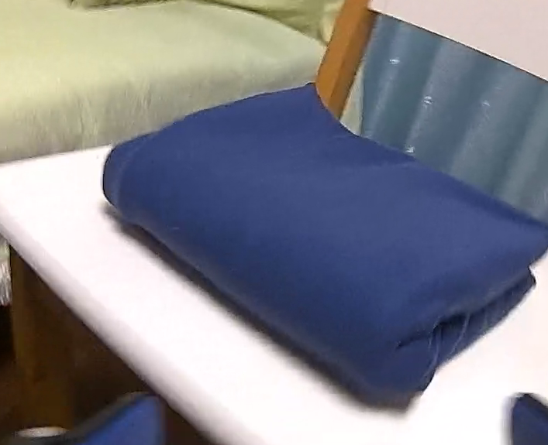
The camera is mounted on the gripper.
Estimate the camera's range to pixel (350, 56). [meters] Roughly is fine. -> 0.63 meters
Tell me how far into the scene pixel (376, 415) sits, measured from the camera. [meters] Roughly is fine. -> 0.29 meters
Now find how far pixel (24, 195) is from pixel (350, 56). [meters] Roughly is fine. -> 0.39 meters
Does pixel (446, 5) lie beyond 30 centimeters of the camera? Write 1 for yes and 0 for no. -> 1
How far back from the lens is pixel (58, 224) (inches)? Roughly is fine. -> 14 inches
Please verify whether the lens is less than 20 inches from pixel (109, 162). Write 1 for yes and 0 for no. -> 1
